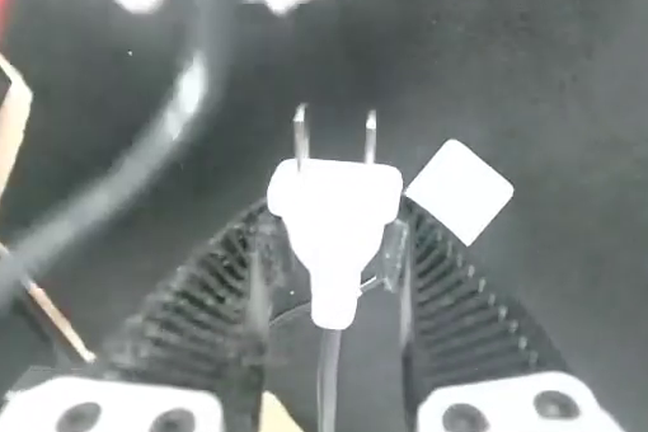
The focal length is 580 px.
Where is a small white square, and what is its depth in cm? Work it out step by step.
Location: (459, 188)
Opposite edges: (426, 163), (493, 218)
Apparent size = √((493 − 426)² + (218 − 163)²) = 87 px
True size ≈ 3.7 cm
Distance from the camera = focal length × true size / apparent size = 580 × 3.7 / 87 = 24.7 cm
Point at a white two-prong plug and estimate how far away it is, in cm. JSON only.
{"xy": [334, 212], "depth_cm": 12.3}
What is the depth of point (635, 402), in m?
0.267
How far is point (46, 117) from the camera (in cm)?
22.5
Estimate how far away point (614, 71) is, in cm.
23.3
